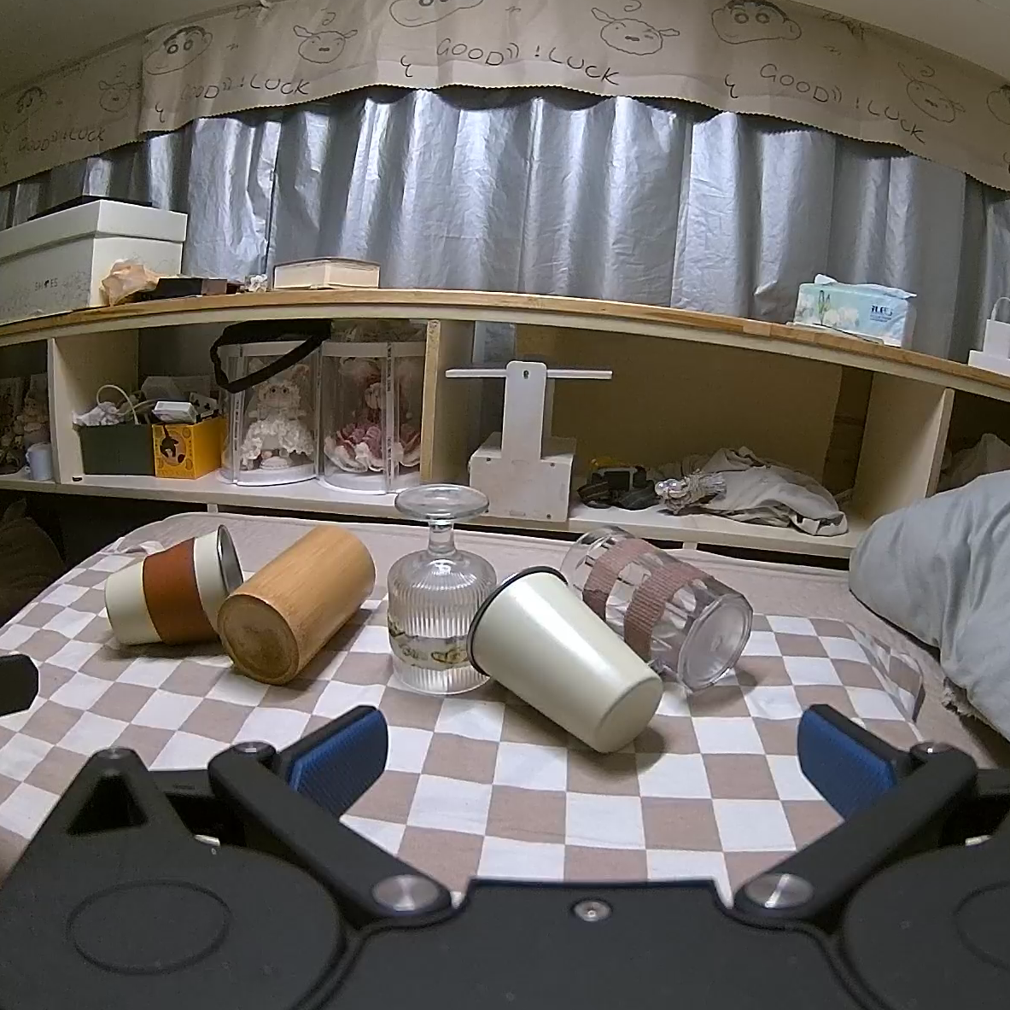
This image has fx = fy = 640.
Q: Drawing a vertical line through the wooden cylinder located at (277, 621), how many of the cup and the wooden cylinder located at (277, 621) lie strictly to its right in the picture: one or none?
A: one
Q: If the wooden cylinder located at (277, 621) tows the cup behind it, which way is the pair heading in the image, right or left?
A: left
